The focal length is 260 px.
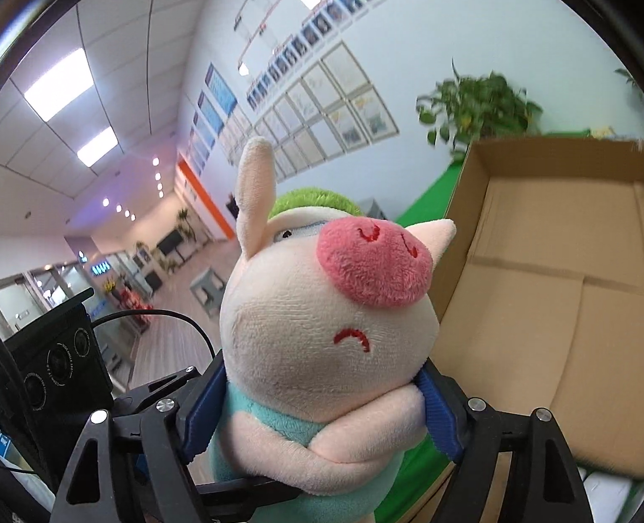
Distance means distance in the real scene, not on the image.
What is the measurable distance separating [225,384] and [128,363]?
4766mm

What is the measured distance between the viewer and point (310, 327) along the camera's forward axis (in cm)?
7.5

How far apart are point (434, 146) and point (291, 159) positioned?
1.438 meters

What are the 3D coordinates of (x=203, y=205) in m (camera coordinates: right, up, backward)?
(-2.548, 1.252, -5.101)

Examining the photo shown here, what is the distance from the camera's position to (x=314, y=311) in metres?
0.077

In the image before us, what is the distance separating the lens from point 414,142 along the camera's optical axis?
132.6cm

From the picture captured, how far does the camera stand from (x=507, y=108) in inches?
27.60

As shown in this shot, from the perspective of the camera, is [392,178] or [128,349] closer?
[392,178]

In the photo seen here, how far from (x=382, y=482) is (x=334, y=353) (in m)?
0.070

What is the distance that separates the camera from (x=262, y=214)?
0.095 metres

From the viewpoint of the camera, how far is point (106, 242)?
4557 millimetres

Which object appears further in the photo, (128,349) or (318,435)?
(128,349)

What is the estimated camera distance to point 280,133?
216.0 centimetres

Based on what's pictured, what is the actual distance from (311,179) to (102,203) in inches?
197.99

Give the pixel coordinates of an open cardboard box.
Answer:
(573, 326)

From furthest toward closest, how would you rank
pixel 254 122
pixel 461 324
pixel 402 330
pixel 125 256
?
pixel 125 256, pixel 254 122, pixel 461 324, pixel 402 330

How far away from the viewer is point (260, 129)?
7.569ft

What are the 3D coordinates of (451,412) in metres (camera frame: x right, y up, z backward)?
(0.044, -0.049, -0.068)
